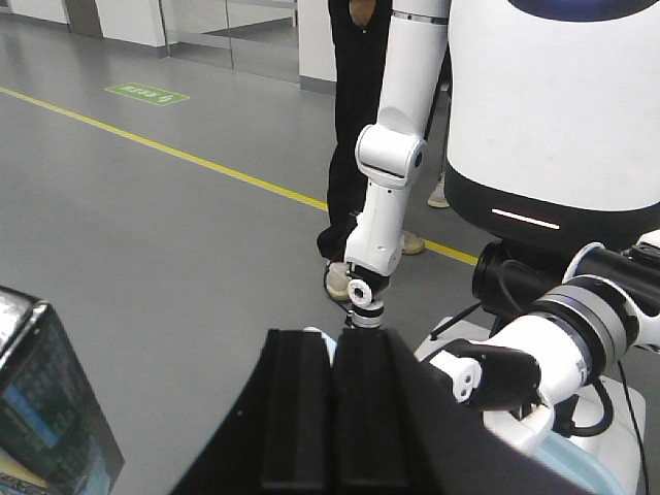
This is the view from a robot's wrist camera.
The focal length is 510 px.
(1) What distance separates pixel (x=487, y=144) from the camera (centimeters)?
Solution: 58.5 cm
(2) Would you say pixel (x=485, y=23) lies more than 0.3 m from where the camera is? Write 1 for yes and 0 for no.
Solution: 1
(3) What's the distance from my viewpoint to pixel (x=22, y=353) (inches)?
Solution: 7.3 in
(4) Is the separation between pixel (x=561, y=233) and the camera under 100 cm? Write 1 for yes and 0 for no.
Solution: 1
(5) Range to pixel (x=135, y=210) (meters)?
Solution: 2.304 m
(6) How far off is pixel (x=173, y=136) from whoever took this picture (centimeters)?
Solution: 313.0 cm
